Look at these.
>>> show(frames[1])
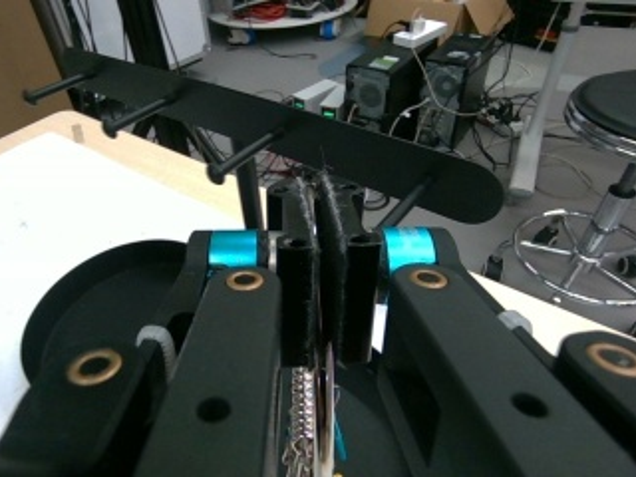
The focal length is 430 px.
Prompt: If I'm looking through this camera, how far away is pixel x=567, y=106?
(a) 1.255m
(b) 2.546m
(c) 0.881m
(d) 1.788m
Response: c

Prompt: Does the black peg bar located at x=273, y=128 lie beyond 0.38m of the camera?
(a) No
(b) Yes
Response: a

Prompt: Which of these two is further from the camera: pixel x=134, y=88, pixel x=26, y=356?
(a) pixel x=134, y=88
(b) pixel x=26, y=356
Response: b

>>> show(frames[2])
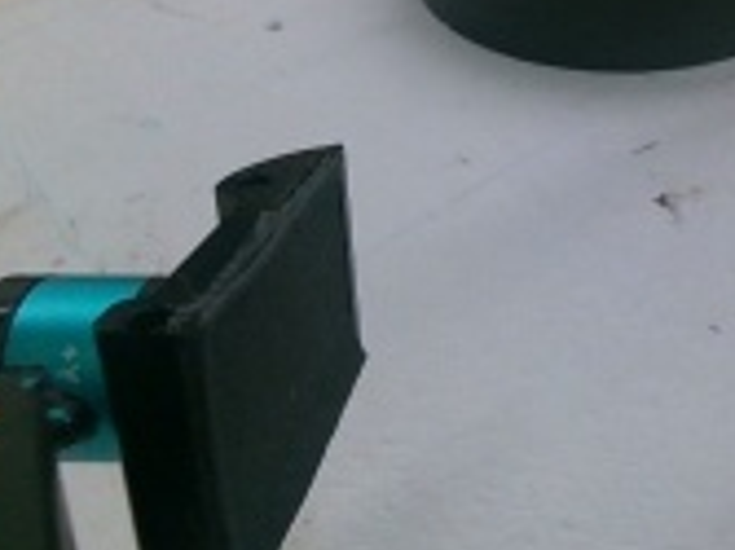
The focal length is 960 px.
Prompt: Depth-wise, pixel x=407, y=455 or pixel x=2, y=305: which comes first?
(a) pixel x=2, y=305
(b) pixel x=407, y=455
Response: a

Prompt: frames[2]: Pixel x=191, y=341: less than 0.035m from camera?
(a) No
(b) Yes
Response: a

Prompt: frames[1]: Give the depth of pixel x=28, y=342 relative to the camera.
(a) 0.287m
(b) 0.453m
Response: a

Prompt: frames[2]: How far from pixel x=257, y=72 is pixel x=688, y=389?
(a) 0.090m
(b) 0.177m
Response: b

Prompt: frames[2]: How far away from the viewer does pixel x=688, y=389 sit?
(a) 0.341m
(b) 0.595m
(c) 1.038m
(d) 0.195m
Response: d

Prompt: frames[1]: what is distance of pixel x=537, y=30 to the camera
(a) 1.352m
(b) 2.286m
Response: b

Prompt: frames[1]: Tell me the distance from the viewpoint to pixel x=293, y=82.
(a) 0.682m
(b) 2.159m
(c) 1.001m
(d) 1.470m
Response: b

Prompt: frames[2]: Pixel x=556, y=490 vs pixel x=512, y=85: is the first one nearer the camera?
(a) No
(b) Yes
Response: b

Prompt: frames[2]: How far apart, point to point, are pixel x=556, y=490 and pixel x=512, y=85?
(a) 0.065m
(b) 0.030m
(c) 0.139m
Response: c

